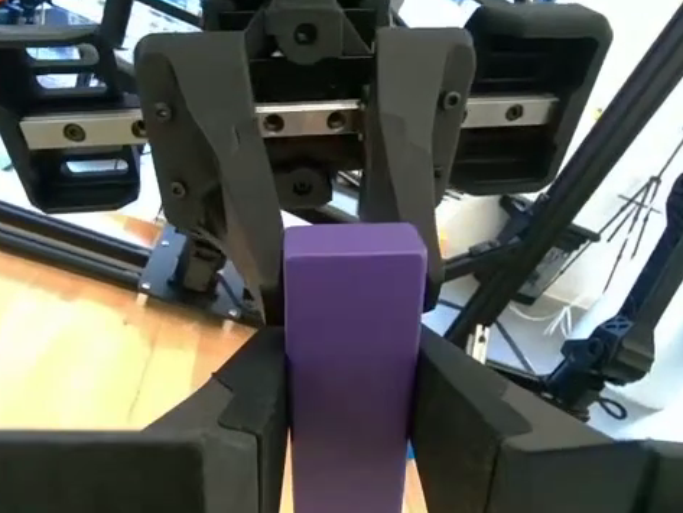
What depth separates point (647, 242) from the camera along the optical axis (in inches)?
140.98

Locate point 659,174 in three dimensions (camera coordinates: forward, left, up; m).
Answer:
(3.413, -2.207, 0.575)

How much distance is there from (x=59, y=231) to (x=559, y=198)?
602 millimetres

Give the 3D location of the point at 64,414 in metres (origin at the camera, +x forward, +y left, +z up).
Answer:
(0.379, 0.238, -0.135)

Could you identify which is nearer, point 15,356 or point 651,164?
point 15,356

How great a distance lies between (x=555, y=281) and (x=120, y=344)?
3751mm

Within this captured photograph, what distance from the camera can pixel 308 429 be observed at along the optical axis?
94 millimetres

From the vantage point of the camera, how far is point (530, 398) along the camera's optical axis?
0.230ft

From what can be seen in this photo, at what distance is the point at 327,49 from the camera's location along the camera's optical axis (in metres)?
0.147

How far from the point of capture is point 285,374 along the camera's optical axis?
0.081m

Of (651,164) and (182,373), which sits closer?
(182,373)

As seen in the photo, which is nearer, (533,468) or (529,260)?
(533,468)

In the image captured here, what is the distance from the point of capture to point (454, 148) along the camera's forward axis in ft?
0.473

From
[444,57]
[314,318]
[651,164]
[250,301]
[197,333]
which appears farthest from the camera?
[651,164]

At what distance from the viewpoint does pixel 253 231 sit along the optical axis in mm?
120

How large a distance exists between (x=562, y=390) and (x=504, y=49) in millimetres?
737

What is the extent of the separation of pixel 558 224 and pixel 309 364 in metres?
0.556

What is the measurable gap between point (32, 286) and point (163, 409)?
20.8 centimetres

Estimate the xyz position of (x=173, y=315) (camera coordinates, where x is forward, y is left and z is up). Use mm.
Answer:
(542, 200, -70)

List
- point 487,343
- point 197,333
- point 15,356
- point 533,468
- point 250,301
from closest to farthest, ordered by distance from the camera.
1. point 533,468
2. point 15,356
3. point 197,333
4. point 250,301
5. point 487,343

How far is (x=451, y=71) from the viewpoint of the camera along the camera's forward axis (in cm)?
13.5

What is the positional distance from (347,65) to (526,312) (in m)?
3.631

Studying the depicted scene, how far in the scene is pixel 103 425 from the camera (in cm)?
38.8
